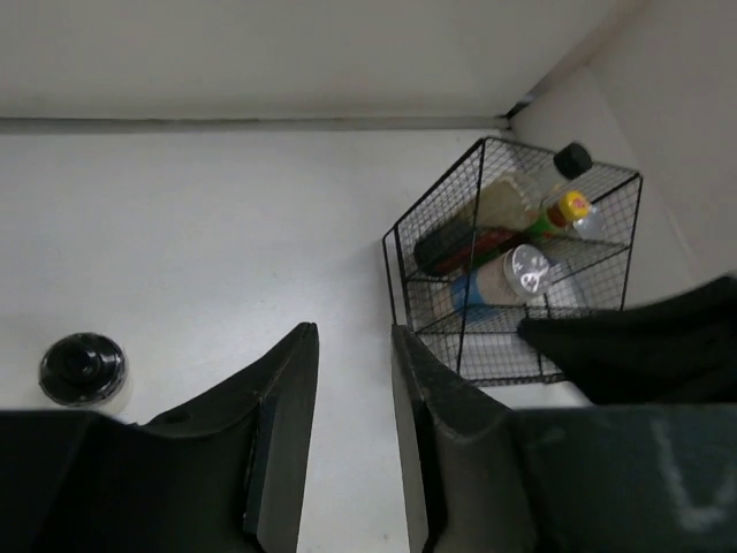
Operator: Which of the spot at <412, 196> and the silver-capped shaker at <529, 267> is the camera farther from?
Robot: The spot at <412, 196>
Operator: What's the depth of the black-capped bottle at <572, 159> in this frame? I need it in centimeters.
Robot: 41.0 centimetres
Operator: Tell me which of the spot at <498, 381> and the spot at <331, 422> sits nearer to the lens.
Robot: The spot at <331, 422>
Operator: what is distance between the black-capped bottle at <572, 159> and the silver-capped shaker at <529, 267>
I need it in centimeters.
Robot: 12.0 centimetres
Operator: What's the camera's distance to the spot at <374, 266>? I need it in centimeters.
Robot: 62.3 centimetres
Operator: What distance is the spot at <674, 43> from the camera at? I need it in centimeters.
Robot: 67.7 centimetres
